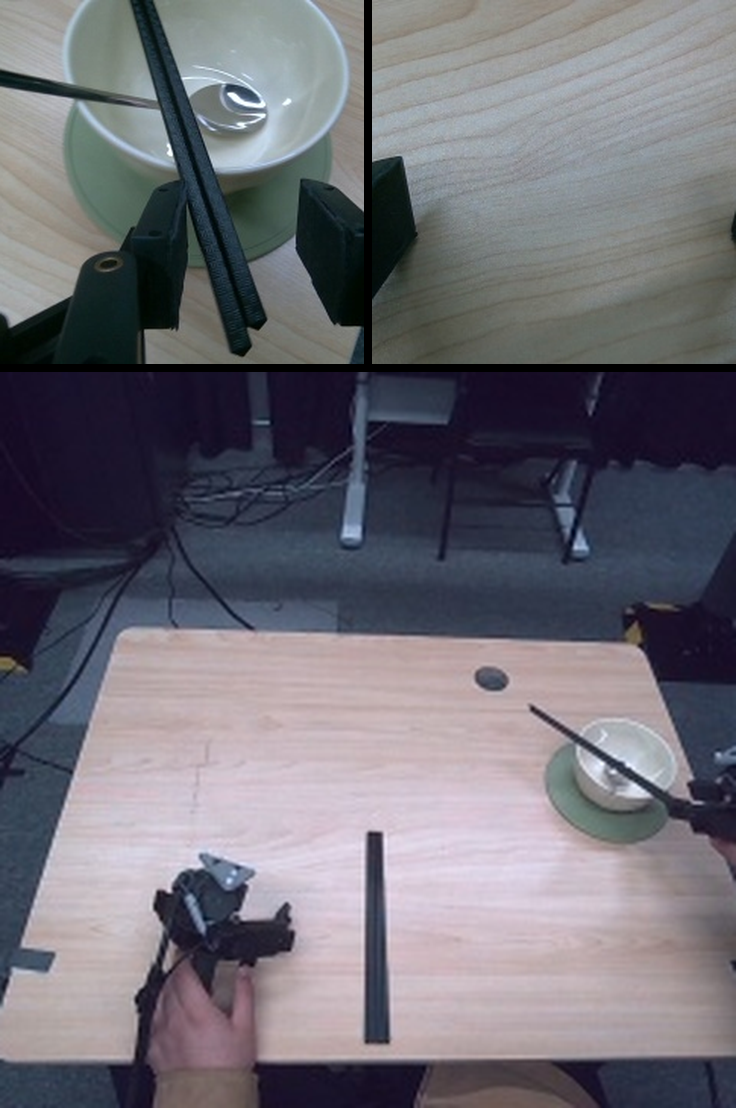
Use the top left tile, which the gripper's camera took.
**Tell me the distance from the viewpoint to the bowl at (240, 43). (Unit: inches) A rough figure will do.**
7 inches.

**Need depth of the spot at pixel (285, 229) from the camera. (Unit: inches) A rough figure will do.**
7 inches.

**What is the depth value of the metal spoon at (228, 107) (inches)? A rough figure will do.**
7 inches.

